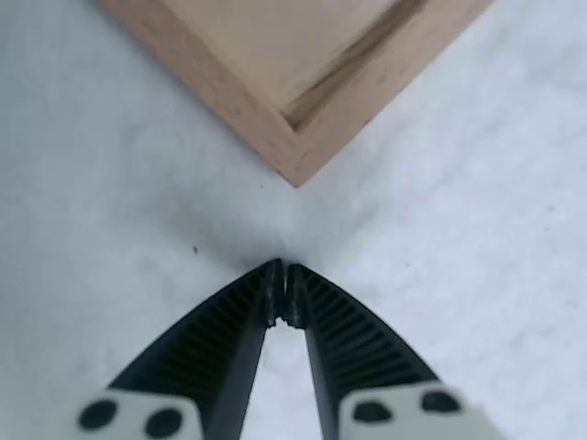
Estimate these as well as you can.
Tell me which of the spot at pixel <463, 373> and the spot at pixel <95, 126> sits nearer to the lens.
the spot at pixel <95, 126>

In terms of distance from the camera, does the spot at pixel <327, 361> exceed the spot at pixel <569, 290>? (yes/no)
no

how far apart the spot at pixel <61, 108> and the spot at pixel <569, 290>
I need it in mm.
142 mm

So how far away from us is the spot at pixel <528, 27> in this picture? I need it in mm.
91 mm

At what distance from the camera does the spot at pixel <189, 361> appear? I need it in mm.
85 mm

Report the point-to-point distance between the spot at pixel <463, 373> and the spot at pixel <95, 126>. I need it in mm.
127 mm

Tell me how far into the scene the spot at pixel <61, 108> sits, measured from the camera. I need it in mm.
99 mm

